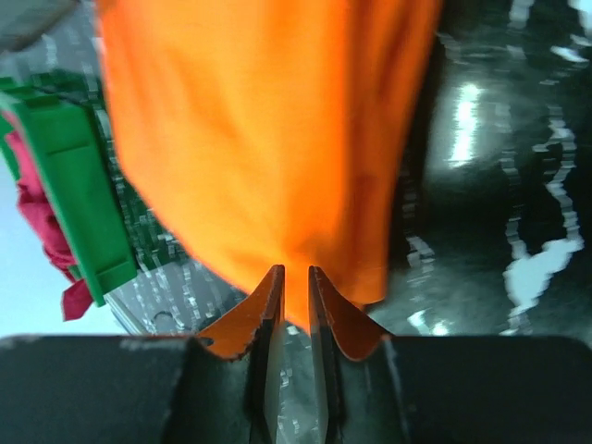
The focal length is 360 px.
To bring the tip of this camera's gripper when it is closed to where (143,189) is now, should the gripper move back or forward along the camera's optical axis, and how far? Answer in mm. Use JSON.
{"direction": "forward", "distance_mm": 79}

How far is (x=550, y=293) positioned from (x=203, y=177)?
143 millimetres

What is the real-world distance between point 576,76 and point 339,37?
59 mm

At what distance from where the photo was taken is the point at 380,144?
0.117m

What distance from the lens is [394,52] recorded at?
104 millimetres

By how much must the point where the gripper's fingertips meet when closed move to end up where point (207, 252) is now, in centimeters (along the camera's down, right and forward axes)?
(-0.5, -4.7, 4.5)

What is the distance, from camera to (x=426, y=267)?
13.6 centimetres

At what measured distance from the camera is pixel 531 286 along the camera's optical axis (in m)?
0.109

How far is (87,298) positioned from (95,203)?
0.119 m

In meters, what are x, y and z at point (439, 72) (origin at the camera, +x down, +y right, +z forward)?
(-0.045, 0.041, 0.105)

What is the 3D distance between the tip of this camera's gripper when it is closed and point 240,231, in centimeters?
3.4

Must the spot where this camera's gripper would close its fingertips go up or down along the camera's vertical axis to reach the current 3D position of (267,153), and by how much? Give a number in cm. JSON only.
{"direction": "up", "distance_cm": 4.6}

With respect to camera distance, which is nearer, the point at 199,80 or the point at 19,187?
the point at 199,80

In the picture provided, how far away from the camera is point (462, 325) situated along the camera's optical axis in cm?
13.4

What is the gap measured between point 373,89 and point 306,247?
6.2cm

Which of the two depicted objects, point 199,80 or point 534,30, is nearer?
point 534,30

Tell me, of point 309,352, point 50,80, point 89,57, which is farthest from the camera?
point 50,80

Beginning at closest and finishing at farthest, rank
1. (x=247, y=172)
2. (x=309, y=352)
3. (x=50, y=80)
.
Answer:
(x=247, y=172), (x=309, y=352), (x=50, y=80)

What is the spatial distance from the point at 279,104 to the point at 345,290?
7.5cm

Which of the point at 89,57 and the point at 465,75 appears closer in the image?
the point at 465,75

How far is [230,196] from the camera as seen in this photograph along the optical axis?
0.161 m

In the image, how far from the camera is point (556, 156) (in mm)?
92

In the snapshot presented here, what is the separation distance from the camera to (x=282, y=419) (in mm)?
306

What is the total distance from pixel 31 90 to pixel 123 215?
22.5 cm

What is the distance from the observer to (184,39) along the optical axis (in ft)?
0.471

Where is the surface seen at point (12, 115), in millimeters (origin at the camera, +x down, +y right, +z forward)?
(-104, -268, 334)

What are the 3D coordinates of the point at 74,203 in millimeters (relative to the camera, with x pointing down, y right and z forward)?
(-24, -240, 382)
